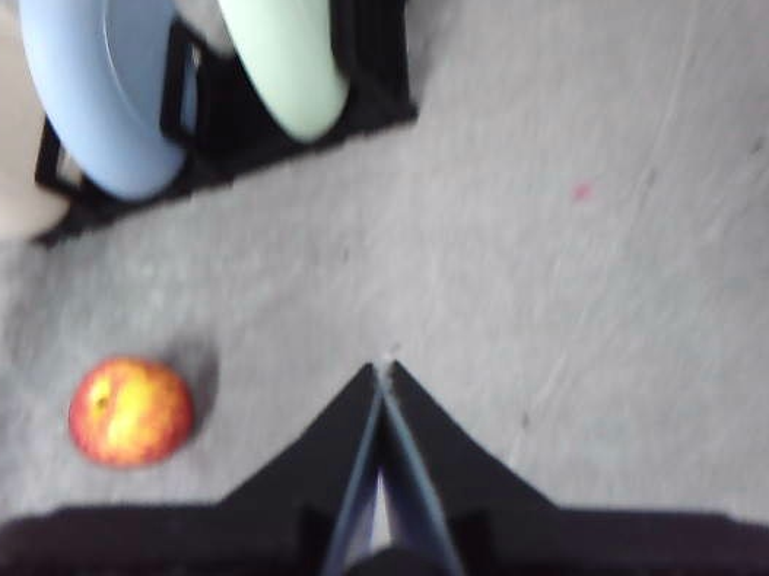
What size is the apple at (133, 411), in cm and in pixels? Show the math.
Physical size ≈ 8.0 cm
Endpoints: (69, 411), (193, 411)
Size in the image = 193 - 69 = 124 px
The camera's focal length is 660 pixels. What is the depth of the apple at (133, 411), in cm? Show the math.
Depth = focal length × physical size / size in the image = 660 × 8.0 / 124 = 42.6 cm
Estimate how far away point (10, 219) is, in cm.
52.8
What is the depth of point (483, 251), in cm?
38.9
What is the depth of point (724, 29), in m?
0.36
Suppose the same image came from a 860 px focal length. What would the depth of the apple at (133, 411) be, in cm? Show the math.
Depth = focal length × physical size / size in the image = 860 × 8.0 / 124 = 55.5 cm
